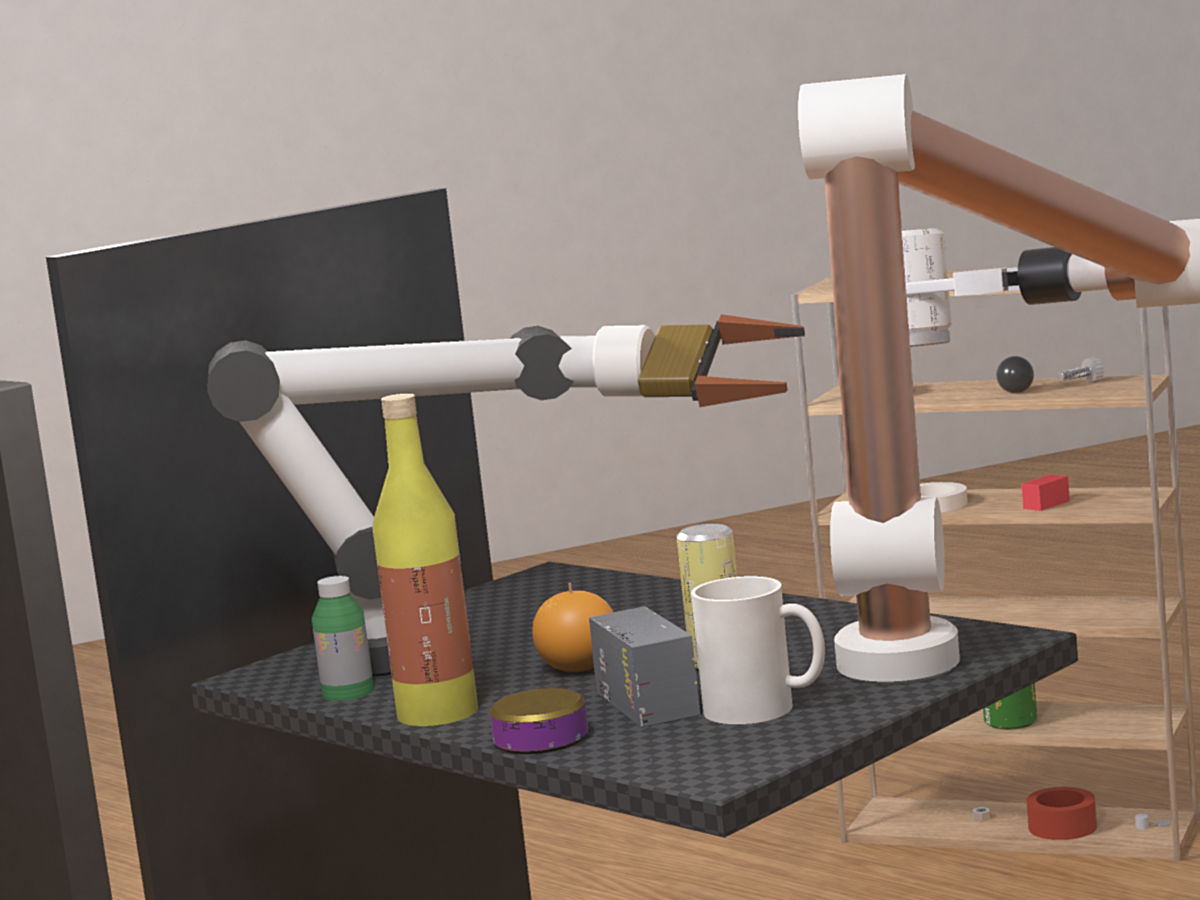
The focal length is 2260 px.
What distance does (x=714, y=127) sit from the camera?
582.6 centimetres

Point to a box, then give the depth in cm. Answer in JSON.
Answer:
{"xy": [644, 666], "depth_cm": 200.0}

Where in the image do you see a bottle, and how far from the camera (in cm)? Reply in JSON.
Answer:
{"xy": [421, 582], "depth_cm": 205.4}

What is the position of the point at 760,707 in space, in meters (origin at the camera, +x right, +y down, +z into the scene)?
(0.141, 0.226, 1.986)

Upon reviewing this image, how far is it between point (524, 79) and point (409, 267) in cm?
308.0

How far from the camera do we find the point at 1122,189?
247.92 inches

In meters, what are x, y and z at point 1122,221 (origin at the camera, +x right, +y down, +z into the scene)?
(0.512, -0.224, 2.220)

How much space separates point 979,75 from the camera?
608.4 cm

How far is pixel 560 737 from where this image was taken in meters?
1.966

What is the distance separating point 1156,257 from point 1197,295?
77 millimetres

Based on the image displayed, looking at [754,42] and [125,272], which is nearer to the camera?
[125,272]

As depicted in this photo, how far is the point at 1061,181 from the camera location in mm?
2173

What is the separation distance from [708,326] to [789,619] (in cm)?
32.0

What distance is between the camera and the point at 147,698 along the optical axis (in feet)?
7.884

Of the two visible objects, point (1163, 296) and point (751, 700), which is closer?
point (751, 700)

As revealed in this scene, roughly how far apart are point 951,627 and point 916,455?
16.5 centimetres

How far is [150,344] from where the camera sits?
2.379 m

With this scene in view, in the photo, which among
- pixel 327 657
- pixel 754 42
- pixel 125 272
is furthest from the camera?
pixel 754 42

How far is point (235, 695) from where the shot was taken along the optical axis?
2.252m
